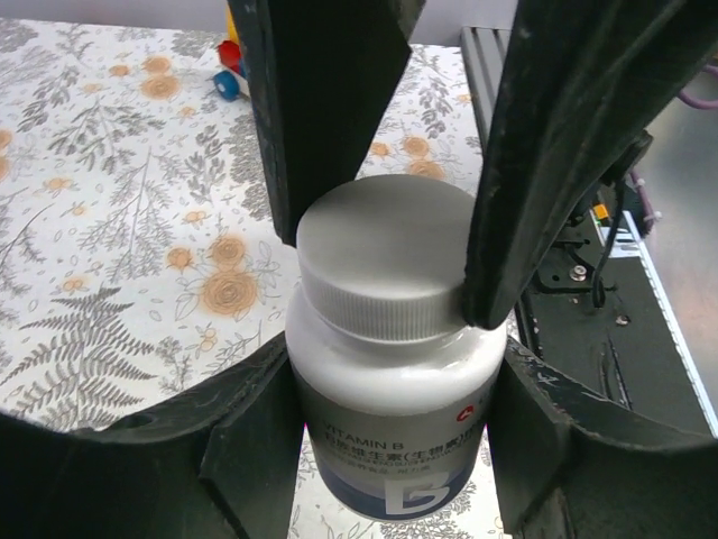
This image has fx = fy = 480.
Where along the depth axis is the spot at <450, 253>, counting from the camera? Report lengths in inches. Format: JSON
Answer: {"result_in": 3.4}
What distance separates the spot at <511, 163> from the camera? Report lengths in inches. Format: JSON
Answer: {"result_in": 2.5}
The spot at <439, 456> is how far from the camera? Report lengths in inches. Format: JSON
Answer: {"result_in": 4.2}
